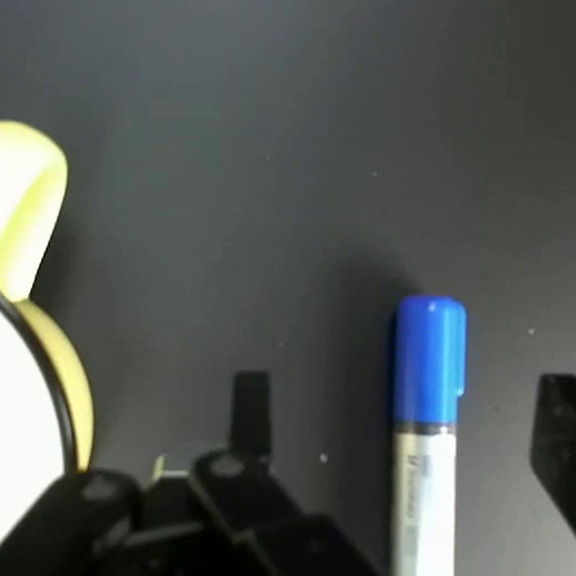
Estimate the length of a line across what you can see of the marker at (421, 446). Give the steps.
True size ≈ 1.8 cm
Edge pixels: (393, 446), (455, 448)
Size in pixels = √((455 − 393)² + (448 − 446)²) = 62 px
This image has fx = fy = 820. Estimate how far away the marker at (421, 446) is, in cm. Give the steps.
Distance = focal length × true size / size in pixels = 820 × 1.8 / 62 = 23.8 cm
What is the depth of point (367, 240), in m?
0.245
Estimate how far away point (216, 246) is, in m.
0.241
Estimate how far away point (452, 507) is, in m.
0.244
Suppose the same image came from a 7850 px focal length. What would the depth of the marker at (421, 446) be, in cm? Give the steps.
Distance = focal length × true size / size in pixels = 7850 × 1.8 / 62 = 227.9 cm
